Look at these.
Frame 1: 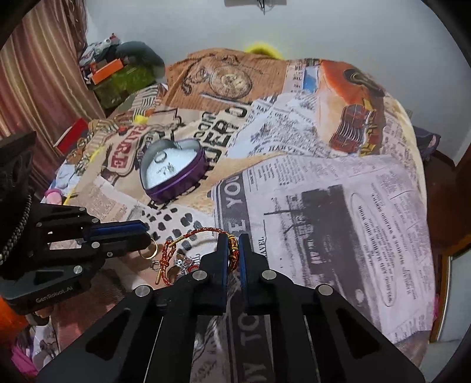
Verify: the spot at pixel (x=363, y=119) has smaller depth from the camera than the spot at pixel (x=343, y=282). no
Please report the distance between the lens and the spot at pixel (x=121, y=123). 82.7 cm
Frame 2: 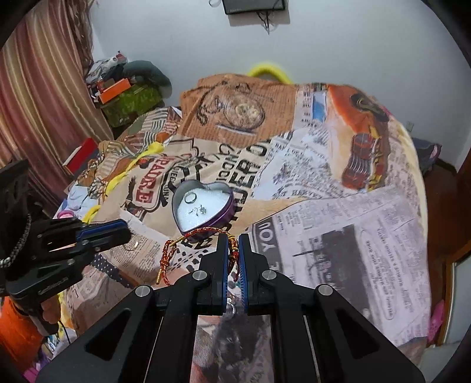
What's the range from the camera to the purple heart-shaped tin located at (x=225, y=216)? 26.9 cm
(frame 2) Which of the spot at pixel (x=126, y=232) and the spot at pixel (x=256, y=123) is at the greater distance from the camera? the spot at pixel (x=256, y=123)
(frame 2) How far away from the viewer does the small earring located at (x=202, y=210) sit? 27.1 cm
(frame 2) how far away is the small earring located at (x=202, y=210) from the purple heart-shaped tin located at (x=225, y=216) 3.6 cm
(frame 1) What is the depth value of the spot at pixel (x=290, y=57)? 94.0 cm
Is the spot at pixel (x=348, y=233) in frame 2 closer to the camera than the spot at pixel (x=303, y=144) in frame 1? yes
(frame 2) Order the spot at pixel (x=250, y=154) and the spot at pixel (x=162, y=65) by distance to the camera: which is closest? the spot at pixel (x=250, y=154)
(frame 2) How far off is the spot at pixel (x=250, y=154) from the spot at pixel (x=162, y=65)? 156.8 cm
